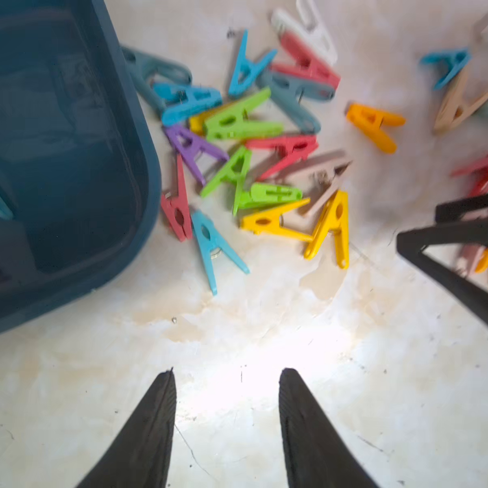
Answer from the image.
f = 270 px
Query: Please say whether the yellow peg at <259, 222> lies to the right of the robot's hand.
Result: yes
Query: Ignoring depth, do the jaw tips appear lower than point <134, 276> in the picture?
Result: Yes.
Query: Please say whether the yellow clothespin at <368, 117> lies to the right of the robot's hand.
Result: yes
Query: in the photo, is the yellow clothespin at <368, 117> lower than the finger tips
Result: No.
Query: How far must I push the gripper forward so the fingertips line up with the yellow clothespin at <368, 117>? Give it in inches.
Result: Approx. 7.1 inches.
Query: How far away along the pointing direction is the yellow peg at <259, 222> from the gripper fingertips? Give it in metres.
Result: Something like 0.120 metres.
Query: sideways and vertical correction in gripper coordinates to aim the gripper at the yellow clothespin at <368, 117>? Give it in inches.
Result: The gripper should go 4.8 inches right and 2.7 inches up.
